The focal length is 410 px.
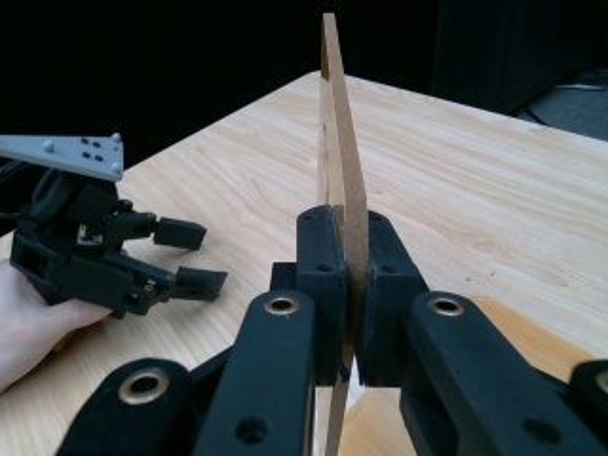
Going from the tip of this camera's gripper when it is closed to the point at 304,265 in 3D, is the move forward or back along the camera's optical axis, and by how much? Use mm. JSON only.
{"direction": "back", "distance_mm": 28}

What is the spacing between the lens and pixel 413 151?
41.3 cm

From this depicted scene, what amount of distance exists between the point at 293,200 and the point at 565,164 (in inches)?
9.56

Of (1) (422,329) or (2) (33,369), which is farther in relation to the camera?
(2) (33,369)

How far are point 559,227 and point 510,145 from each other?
116 millimetres

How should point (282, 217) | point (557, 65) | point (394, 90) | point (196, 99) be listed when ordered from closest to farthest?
point (282, 217)
point (394, 90)
point (196, 99)
point (557, 65)

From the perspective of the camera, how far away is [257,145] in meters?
0.479

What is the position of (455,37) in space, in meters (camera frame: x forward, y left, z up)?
(1.300, -0.478, 0.605)

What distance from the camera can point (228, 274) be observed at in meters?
0.336

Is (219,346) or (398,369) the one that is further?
(219,346)

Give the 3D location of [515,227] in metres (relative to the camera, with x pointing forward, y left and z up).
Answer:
(0.316, -0.163, 0.001)

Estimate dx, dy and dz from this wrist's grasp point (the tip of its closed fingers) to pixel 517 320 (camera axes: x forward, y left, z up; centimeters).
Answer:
(13.7, -12.1, -4.8)

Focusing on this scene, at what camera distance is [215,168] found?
0.461 m

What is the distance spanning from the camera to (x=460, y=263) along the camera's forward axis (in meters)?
0.300

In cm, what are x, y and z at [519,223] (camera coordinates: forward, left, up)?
(31.8, -16.7, 0.4)

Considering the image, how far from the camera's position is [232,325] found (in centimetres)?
29.8

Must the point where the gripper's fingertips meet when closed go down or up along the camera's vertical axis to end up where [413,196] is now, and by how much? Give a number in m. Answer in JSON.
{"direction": "up", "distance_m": 0.036}

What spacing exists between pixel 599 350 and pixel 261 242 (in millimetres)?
248

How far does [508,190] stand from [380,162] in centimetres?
12.0

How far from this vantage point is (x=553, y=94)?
1.600m

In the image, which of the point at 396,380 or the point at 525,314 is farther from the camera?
the point at 525,314

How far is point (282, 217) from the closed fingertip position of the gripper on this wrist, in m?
0.265

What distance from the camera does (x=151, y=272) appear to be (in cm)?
27.6

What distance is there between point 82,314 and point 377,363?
0.246 m

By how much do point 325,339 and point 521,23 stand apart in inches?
58.57

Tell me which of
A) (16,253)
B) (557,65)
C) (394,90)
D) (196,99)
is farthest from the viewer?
(557,65)

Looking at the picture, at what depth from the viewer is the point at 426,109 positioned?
0.470 meters
